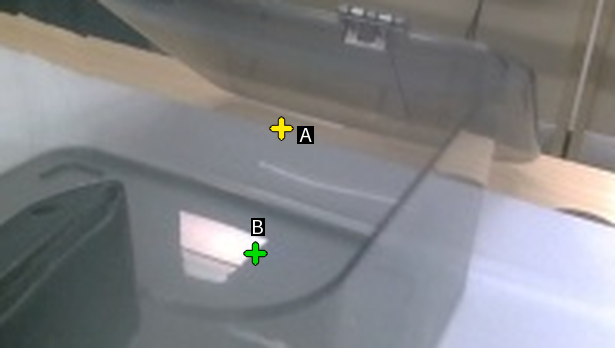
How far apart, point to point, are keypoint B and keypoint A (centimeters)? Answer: 5.9 centimetres
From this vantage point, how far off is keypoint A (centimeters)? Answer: 31.7 centimetres
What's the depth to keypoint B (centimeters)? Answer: 29.6 centimetres
